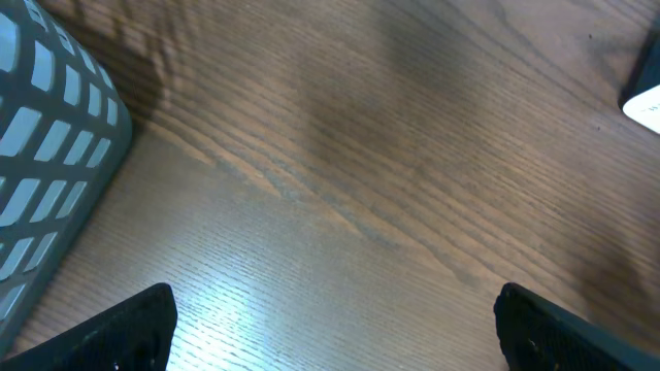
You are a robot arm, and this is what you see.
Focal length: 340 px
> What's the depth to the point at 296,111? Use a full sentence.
Looking through the camera, the point at 296,111 is about 28.1 centimeters away.
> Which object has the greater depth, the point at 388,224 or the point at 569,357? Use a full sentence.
Measured from the camera, the farther of the point at 388,224 and the point at 569,357 is the point at 388,224.
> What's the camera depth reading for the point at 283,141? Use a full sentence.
The point at 283,141 appears at a camera distance of 27.8 centimeters.
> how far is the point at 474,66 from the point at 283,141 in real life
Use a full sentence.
The actual distance between the point at 283,141 and the point at 474,66 is close to 18.3 centimeters.
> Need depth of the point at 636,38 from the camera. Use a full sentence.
In camera coordinates, the point at 636,38 has a depth of 31.4 centimeters.
